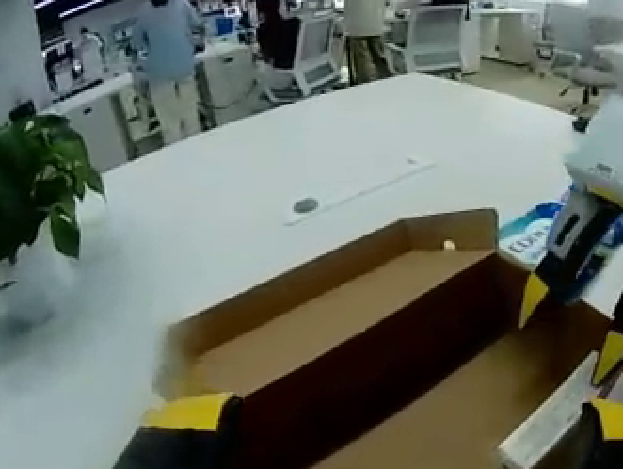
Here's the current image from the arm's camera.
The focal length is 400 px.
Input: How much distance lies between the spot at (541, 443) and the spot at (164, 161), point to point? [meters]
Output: Around 0.957 m
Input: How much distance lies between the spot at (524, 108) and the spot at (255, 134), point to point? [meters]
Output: Around 0.679 m
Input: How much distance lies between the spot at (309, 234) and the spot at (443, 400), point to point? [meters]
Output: Around 0.311 m
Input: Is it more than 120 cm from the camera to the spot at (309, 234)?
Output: No
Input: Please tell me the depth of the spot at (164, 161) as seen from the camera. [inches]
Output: Around 37.0 in
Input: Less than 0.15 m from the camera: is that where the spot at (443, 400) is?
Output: No
